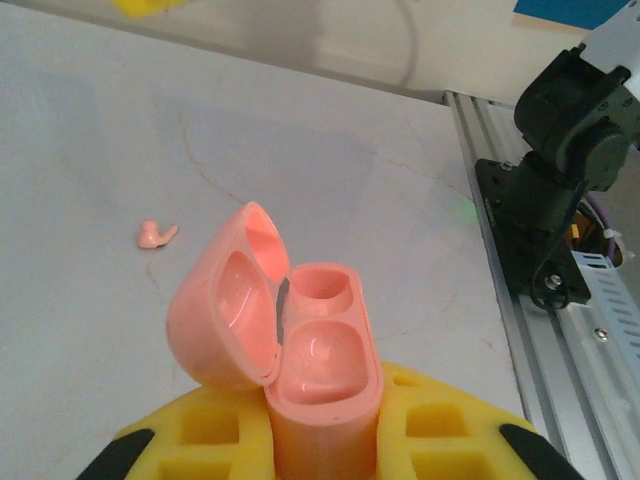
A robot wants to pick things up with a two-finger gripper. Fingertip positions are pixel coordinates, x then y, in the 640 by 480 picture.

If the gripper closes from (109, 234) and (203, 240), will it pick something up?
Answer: Yes

